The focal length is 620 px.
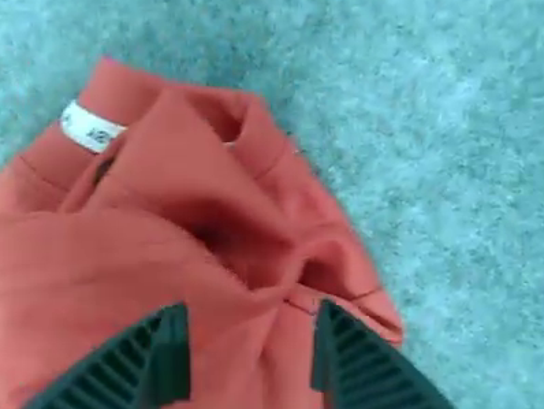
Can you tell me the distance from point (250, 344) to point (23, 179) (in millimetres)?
88

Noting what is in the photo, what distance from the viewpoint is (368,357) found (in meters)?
0.112

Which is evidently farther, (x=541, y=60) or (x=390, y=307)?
(x=541, y=60)

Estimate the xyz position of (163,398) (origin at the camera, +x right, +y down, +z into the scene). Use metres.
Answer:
(-0.021, 0.038, 0.118)

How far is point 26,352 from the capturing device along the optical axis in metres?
0.148

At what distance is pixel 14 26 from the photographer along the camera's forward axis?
0.696 feet

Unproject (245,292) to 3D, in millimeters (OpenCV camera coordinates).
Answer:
(-7, 23, 163)

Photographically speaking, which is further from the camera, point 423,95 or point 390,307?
point 423,95

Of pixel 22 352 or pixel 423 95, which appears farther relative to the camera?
pixel 423 95

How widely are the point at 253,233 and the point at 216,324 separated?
27 millimetres

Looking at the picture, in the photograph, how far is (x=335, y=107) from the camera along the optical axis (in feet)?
0.703

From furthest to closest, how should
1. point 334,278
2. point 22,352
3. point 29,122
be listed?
point 29,122, point 334,278, point 22,352

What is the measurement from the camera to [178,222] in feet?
0.547

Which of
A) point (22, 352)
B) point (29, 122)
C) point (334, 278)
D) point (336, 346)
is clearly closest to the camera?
point (336, 346)

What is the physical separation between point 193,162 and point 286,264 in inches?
1.49

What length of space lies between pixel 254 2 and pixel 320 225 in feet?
0.270

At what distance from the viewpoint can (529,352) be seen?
0.213 meters

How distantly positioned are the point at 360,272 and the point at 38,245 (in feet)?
0.311

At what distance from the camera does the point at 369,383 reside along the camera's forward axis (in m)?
0.104

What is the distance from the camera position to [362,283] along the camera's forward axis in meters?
0.190

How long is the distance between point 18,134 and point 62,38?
0.037m

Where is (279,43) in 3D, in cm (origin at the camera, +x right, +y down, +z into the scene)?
(0.2, -5.5, 21.5)

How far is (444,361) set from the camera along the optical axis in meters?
0.212
